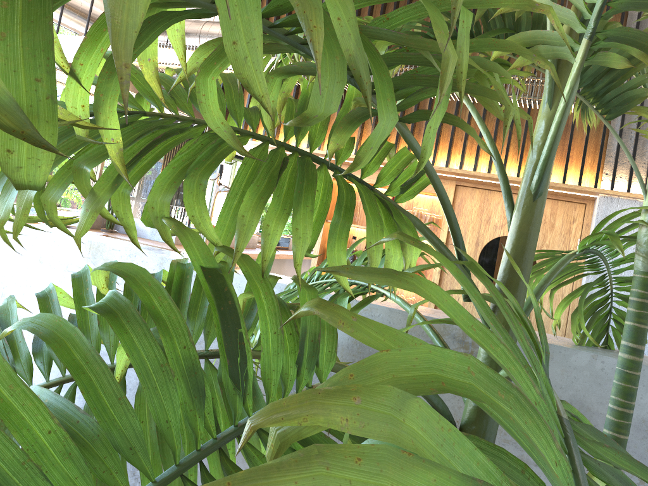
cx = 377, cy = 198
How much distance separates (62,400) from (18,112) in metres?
0.52

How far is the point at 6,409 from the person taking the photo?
626mm

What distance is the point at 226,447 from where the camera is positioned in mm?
1057

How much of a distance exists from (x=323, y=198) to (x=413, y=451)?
31.2 inches

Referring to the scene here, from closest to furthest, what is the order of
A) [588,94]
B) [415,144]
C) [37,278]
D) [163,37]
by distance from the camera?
[415,144] → [588,94] → [37,278] → [163,37]

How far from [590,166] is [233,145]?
11.0ft

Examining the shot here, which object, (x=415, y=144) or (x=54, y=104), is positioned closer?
(x=54, y=104)

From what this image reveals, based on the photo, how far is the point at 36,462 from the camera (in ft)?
2.01

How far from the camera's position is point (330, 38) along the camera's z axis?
0.52 meters

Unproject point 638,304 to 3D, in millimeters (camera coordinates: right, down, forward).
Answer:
(715, 290, 1537)

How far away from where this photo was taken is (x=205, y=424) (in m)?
0.75

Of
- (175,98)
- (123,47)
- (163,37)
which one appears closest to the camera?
(123,47)

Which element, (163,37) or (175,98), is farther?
(163,37)

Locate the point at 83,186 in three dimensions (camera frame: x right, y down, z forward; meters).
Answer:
(-0.49, -0.02, 0.93)

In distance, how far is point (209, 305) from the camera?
48.2 inches

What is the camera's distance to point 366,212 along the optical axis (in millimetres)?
1021

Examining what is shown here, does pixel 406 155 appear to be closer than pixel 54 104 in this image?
No

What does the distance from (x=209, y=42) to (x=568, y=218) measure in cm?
374

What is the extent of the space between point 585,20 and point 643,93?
0.37 metres

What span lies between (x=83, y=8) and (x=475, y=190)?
6.13 metres

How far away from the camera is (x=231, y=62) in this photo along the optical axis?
42 centimetres

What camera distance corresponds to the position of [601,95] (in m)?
1.62

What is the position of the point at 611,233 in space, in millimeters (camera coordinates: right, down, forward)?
(654, 98, 1569)
